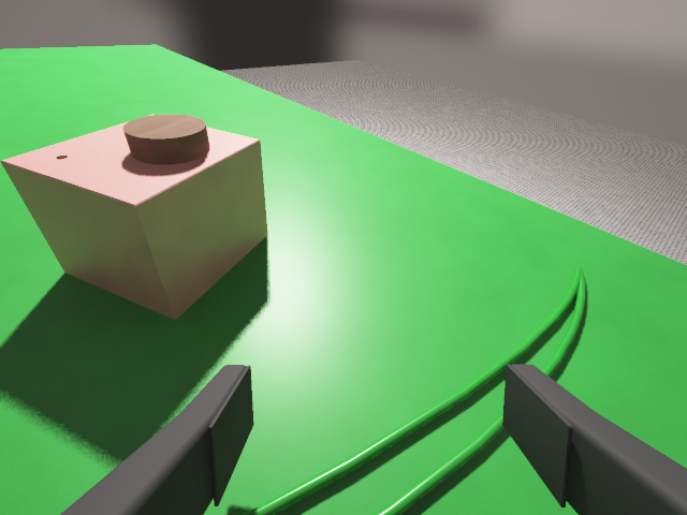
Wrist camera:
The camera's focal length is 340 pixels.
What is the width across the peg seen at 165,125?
Approximately 39 mm
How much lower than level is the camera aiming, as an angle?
Approximately 38°
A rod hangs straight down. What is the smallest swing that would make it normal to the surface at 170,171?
Approximately 0°
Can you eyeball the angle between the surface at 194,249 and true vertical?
Approximately 0°
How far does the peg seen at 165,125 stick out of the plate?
Approximately 13 mm
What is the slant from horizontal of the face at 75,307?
Approximately 0°
